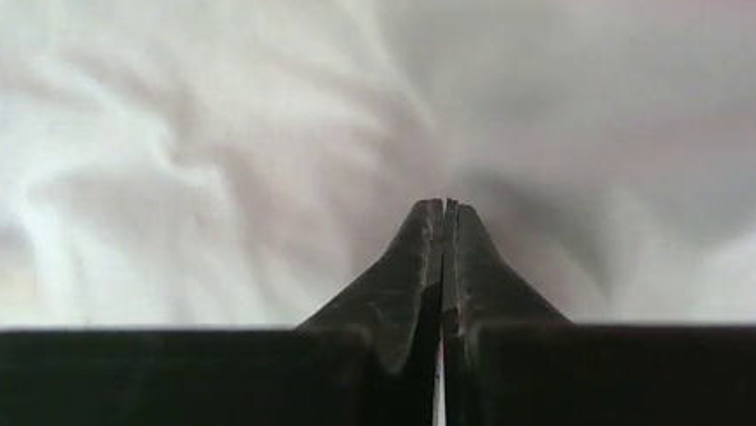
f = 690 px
Give me the side offset to the cloth near x=673, y=7, measured from the fingertips.
5.2 cm right

